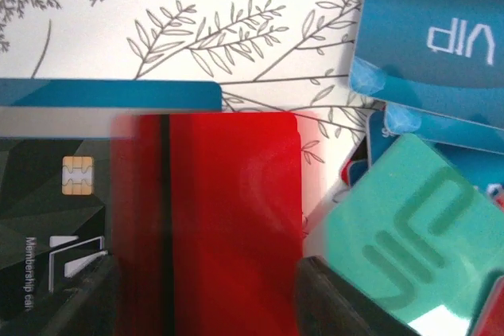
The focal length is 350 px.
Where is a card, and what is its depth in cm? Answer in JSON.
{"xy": [397, 252], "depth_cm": 9.8}
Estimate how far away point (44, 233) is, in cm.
9.8
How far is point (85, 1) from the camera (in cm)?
10.2
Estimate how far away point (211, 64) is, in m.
0.103
